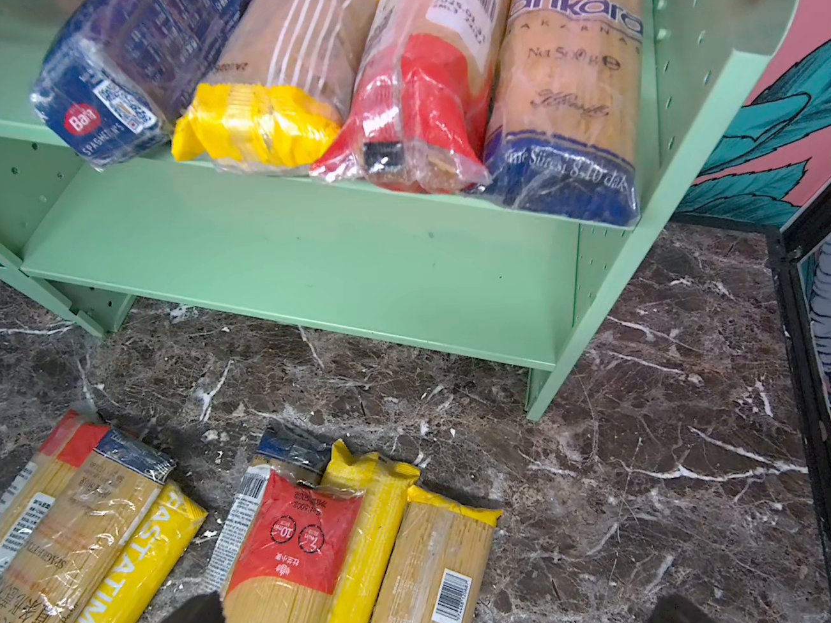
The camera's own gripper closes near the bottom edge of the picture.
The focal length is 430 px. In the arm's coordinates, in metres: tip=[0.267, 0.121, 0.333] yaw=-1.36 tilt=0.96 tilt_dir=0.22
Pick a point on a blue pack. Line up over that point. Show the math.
Blue pack: at (134, 49)
Going straight down, the gripper lands at: (437, 620)
Offset right in the picture ≈ -0.133 m
Offset up in the picture ≈ 0.216 m
Picture right, in the arm's axes = (cos(yaw), sin(yaw)) = (cos(-1.36), sin(-1.36)) = (0.209, -0.978)
Picture up, in the arm's axes = (-sin(yaw), cos(yaw)) = (0.978, 0.209)
Move = offset right × picture right + offset up × picture up = -0.133 × (0.209, -0.978) + 0.216 × (0.978, 0.209) = (0.183, 0.175) m
New position = tip + move = (0.267, 0.121) + (0.183, 0.175) = (0.450, 0.296) m
Distance to move = √(0.183² + 0.175²) = 0.253 m
Lined up already (within 0.02 m)? 0.253 ≥ 0.02, so no
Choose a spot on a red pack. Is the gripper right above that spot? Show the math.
Red pack: at (411, 137)
Going straight down, the gripper lands at: (437, 620)
Offset right in the picture ≈ -0.006 m
Offset up in the picture ≈ 0.159 m
Picture right, in the arm's axes = (cos(yaw), sin(yaw)) = (cos(-1.36), sin(-1.36)) = (0.209, -0.978)
Picture up, in the arm's axes = (-sin(yaw), cos(yaw)) = (0.978, 0.209)
Move = offset right × picture right + offset up × picture up = -0.006 × (0.209, -0.978) + 0.159 × (0.978, 0.209) = (0.154, 0.039) m
New position = tip + move = (0.267, 0.121) + (0.154, 0.039) = (0.421, 0.160) m
Distance to move = √(0.154² + 0.039²) = 0.159 m
Lined up (within 0.02 m)? 0.159 ≥ 0.02, so no
